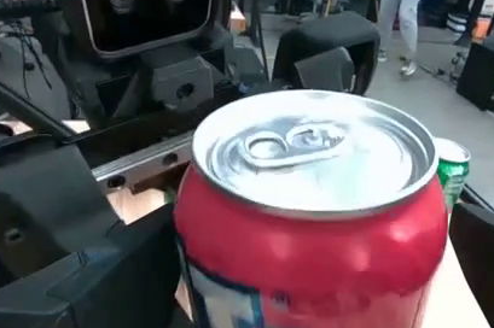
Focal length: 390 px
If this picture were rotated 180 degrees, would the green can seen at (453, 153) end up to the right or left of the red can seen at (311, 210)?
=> left
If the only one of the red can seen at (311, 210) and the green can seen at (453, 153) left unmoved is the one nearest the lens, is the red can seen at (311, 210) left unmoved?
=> yes
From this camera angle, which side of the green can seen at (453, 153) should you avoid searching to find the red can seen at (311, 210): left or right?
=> right
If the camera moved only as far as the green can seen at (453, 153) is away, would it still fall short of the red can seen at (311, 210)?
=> no
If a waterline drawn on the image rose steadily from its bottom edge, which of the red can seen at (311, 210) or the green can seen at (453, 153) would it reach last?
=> the green can
